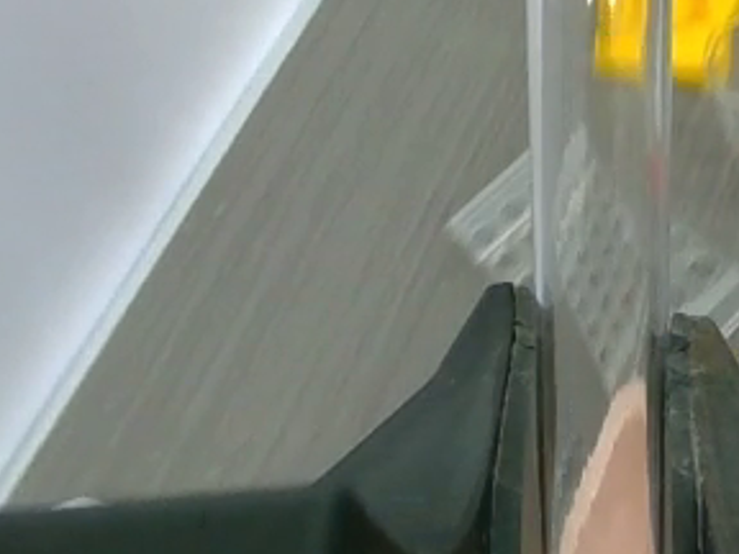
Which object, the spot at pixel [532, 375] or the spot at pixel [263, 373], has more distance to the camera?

spot at pixel [263, 373]

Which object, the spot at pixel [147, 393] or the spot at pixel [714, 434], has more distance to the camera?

spot at pixel [147, 393]

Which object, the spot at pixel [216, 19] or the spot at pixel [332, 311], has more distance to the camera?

spot at pixel [216, 19]

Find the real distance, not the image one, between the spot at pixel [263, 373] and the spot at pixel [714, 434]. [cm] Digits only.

51.5

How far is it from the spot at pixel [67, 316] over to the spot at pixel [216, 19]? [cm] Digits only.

19.3

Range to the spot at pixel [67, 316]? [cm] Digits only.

66.6

